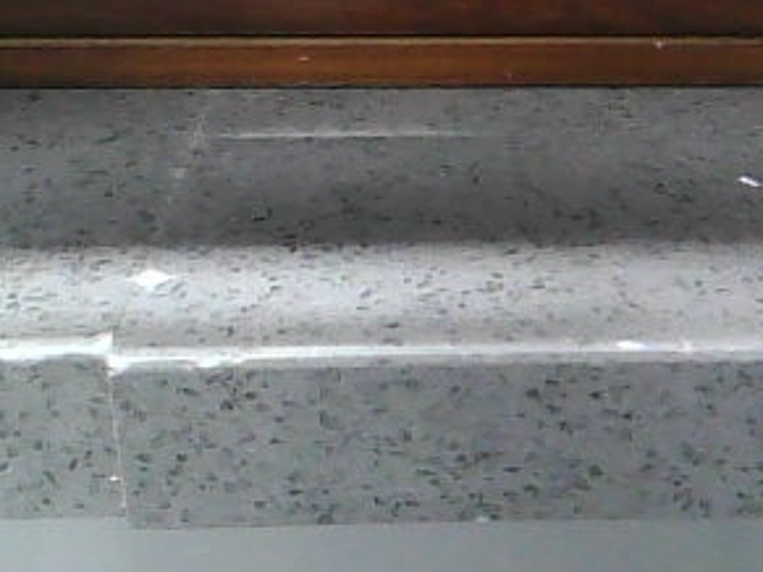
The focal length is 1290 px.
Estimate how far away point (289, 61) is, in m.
0.34
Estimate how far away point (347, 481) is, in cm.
24.7
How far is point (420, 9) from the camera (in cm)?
34.1
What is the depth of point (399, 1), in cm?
34.0
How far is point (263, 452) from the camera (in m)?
0.24
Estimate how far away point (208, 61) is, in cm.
34.3
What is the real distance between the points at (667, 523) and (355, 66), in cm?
14.1
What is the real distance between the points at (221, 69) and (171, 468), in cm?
12.7
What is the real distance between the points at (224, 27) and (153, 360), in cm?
12.4
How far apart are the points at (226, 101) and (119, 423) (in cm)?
11.9
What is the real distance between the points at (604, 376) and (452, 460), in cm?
3.4
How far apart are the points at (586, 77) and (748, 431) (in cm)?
12.2
